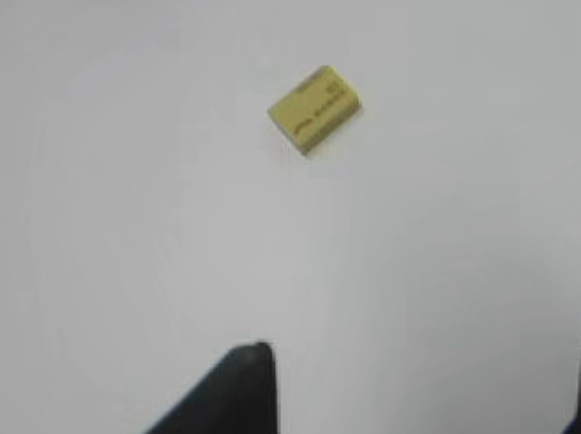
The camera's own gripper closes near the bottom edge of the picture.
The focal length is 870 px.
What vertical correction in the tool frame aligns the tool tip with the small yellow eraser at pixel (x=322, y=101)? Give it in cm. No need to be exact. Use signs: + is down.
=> 2
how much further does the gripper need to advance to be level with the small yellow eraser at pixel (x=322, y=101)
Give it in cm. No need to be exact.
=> 24
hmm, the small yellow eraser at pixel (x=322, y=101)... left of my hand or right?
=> left
